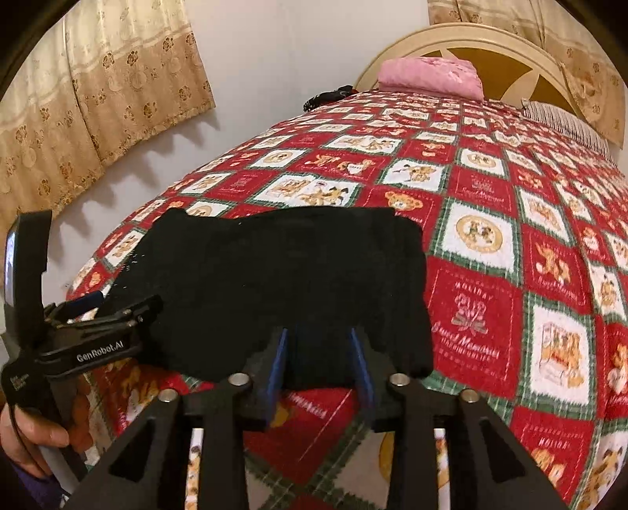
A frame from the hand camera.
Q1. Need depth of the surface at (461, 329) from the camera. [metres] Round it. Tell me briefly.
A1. In camera coordinates, the surface at (461, 329) has a depth of 0.14 m.

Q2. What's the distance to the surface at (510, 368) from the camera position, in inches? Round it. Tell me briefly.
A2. Measured from the camera, the surface at (510, 368) is 4 in away.

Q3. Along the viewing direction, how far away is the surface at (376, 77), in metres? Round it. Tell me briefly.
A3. The surface at (376, 77) has a depth from the camera of 1.25 m.

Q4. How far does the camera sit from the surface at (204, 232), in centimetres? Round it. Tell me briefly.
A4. The distance between the lens and the surface at (204, 232) is 22 cm.

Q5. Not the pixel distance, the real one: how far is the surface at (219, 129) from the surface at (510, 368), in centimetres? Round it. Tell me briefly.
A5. The straight-line distance between the surface at (219, 129) and the surface at (510, 368) is 163 cm.

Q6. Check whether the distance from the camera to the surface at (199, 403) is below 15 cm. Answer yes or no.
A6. Yes.

